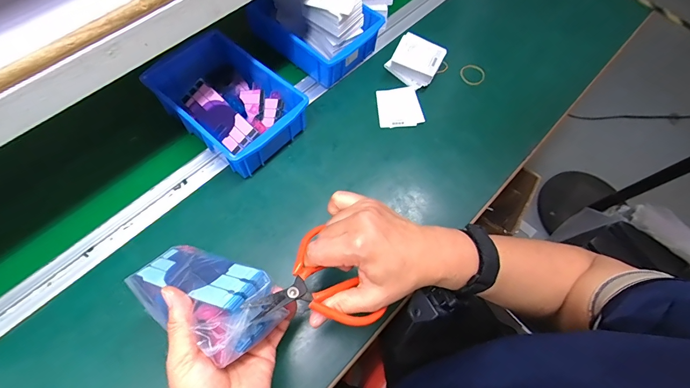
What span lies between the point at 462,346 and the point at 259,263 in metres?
0.312

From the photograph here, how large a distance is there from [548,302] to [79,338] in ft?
1.656

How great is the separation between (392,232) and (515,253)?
0.465 ft

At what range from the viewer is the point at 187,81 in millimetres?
512

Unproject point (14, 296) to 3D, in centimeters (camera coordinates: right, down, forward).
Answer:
(-38.8, 12.1, 41.3)

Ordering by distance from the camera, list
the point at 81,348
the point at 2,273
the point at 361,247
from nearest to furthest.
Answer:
1. the point at 361,247
2. the point at 81,348
3. the point at 2,273

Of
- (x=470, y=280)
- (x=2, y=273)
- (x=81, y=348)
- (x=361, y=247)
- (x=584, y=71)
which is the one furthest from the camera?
(x=584, y=71)

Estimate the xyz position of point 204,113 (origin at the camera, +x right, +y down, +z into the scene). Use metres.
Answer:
(-0.190, -0.109, 0.477)

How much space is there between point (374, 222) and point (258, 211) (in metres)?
0.220

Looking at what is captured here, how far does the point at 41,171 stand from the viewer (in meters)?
0.717

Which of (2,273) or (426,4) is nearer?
(2,273)

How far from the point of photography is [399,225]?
0.315 meters

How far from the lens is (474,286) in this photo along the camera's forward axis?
0.327 metres

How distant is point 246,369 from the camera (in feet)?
0.969

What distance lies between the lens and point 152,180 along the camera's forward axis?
0.502 metres

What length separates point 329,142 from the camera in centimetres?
52.0

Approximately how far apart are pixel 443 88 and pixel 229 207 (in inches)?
15.16

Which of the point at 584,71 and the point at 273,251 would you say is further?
the point at 584,71

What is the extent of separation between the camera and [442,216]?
0.495m

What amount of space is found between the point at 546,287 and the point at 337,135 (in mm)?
330

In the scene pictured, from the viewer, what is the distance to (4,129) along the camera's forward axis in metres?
0.287

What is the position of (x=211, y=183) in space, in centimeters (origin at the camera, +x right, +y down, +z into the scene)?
(-17.7, -1.4, 46.9)

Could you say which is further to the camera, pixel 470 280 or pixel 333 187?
pixel 333 187
